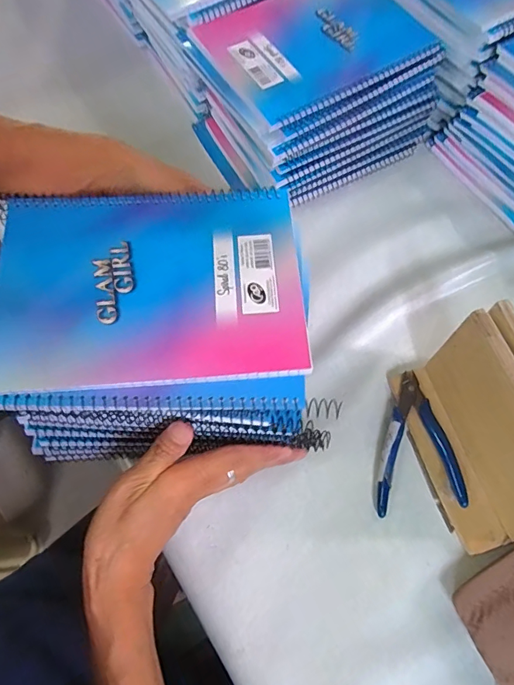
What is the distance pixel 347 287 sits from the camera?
1.412 feet

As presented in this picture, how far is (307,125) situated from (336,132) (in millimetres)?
41

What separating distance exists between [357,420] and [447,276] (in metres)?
0.181

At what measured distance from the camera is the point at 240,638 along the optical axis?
309mm

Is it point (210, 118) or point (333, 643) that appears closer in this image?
point (333, 643)

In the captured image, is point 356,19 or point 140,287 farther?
point 356,19

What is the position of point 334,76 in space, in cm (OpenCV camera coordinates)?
(7.3, -24.2, 41.3)

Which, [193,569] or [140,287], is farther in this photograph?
[193,569]

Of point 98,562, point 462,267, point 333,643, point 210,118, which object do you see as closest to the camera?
point 98,562

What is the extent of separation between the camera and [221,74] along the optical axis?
45.1cm

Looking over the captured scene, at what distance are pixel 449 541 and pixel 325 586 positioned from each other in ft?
0.352

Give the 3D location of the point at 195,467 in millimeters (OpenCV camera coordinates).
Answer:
(-41, 85, 284)

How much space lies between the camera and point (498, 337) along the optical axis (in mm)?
286

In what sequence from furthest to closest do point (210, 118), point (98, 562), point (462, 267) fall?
point (210, 118), point (462, 267), point (98, 562)

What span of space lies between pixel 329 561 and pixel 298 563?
0.082 feet

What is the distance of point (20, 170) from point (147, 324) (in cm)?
14.4

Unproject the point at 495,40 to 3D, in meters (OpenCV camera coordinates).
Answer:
(0.229, -0.286, 0.422)

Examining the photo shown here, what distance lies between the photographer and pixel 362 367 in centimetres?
40.0

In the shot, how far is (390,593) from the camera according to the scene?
1.033 feet

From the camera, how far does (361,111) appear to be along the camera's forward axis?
1.418 ft

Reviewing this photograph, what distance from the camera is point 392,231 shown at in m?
0.464

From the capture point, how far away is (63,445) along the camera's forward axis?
335mm

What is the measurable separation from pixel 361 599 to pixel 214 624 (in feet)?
0.375
